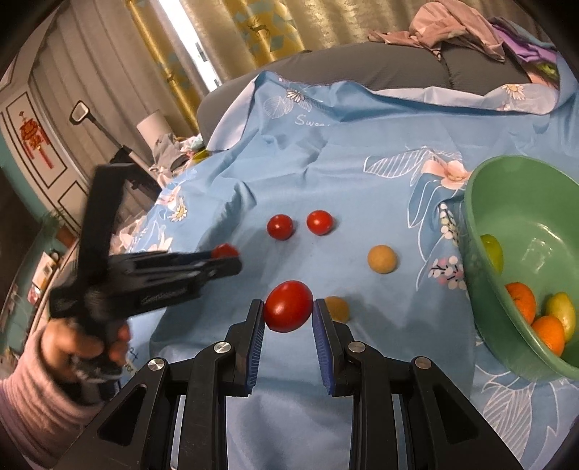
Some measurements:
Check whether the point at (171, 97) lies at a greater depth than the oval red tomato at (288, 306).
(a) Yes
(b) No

a

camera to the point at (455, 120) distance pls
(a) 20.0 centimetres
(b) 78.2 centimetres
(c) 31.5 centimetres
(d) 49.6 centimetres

c

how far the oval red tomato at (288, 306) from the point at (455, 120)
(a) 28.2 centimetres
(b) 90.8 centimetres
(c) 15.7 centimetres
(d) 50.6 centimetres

d

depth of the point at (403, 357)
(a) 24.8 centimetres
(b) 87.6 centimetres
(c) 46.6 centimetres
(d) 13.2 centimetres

d

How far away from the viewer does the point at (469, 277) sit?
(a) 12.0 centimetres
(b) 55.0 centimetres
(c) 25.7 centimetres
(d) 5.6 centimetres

a

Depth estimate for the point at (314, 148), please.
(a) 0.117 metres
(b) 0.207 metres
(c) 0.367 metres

c

